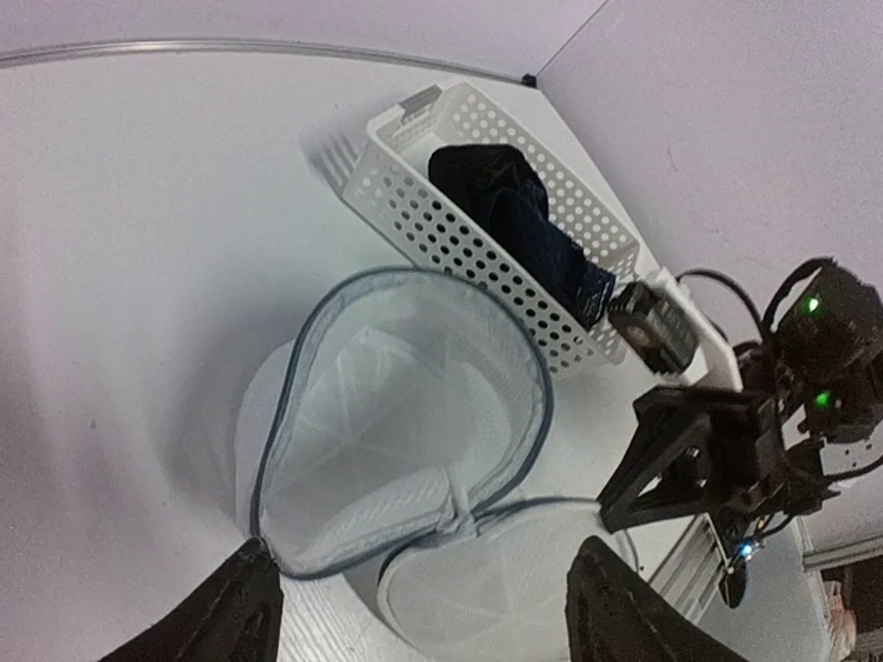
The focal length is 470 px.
- From the black garment near x=511, y=200, is the gripper toward the left or right edge of the image?
[A] left
[B] right
- A
- What 3D move in camera directions (left/right, up/down, forward/back) takes the basket near x=391, y=192 to the position of the black garment near x=511, y=200?
[A] 3.9 inches to the right, 0.4 inches down, 0.4 inches back
[B] 3.9 inches to the left, 0.4 inches down, 0.4 inches back
- A
